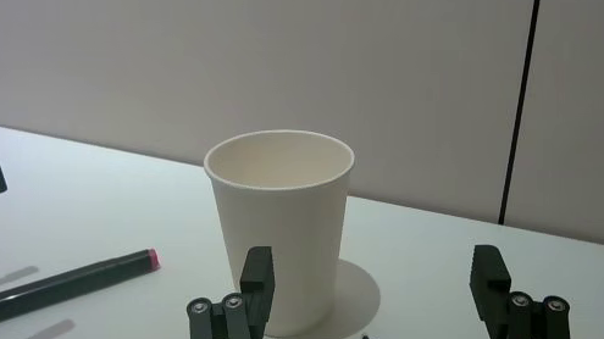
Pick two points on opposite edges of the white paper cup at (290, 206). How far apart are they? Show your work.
Physical size ≈ 13.0 cm
Edge pixels: (271, 131), (320, 320)
Size in pixels = √((320 - 271)² + (320 - 131)²) = 195 px
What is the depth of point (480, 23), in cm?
38.3
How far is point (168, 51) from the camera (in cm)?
50.0
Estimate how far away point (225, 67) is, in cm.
48.3
